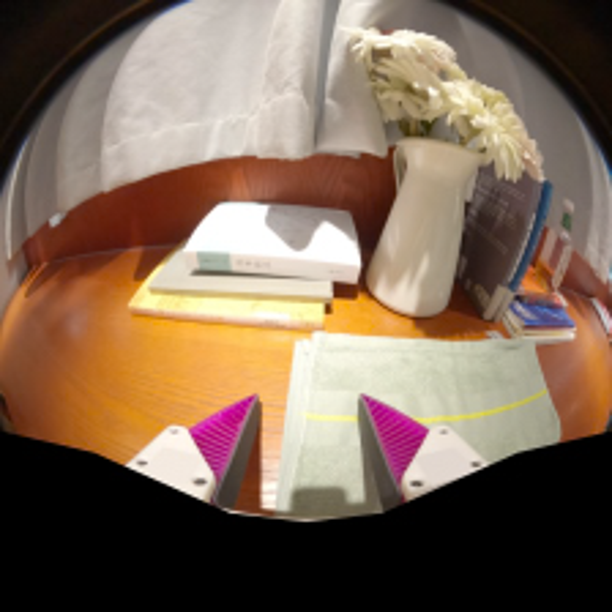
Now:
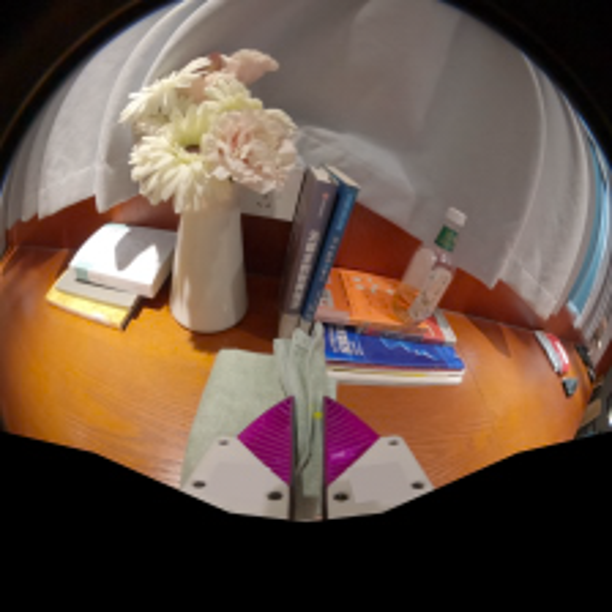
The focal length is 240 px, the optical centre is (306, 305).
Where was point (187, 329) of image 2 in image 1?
[404, 315]
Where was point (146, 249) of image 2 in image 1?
[319, 226]
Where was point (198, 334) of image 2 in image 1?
[419, 319]
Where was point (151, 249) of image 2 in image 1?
[327, 226]
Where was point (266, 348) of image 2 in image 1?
[479, 324]
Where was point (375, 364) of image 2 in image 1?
[544, 327]
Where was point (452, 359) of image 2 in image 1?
[568, 320]
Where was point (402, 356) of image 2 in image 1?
[551, 319]
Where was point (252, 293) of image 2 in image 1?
hidden
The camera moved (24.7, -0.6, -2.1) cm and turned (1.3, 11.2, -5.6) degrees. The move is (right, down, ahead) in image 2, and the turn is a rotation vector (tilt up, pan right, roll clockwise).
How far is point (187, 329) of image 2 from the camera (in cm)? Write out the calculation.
Match in image 1: (404, 315)
Lens distortion: too large to triangulate
Estimated depth ≈ 33.2 cm
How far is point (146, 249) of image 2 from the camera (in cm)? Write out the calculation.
Match in image 1: (319, 226)
Lens distortion: too large to triangulate
Estimated depth ≈ 34.1 cm
